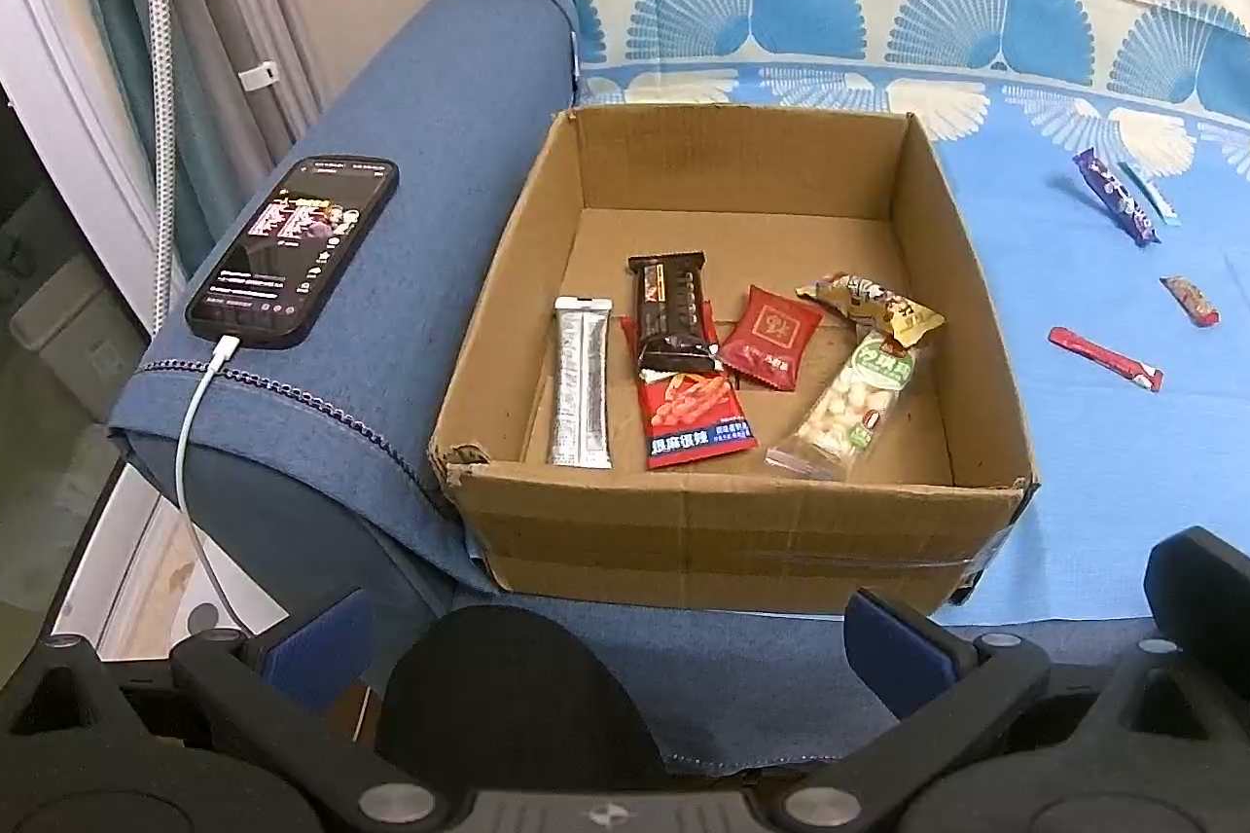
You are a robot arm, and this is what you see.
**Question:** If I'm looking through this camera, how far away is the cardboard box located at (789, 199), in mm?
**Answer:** About 575 mm

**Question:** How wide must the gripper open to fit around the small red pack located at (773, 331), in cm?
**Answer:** About 4.9 cm

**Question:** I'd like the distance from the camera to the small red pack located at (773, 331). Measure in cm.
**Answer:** About 48.4 cm

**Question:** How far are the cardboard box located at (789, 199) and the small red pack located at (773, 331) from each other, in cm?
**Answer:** About 15.9 cm

